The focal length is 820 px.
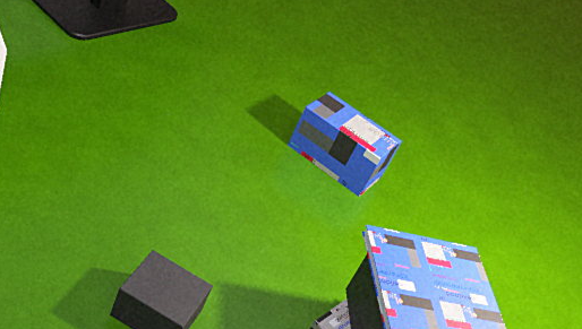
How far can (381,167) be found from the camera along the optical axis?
3.812 feet

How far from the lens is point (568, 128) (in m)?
1.55

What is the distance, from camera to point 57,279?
33.79 inches

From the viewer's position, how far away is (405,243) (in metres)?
0.90

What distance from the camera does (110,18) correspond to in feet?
4.13

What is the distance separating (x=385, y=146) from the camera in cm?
114.4

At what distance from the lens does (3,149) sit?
3.195 feet

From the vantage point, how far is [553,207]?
1.32 m

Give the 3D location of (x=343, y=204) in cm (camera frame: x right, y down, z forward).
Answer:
(7.2, 5.5, 113.6)

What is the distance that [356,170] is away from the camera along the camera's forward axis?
3.756ft
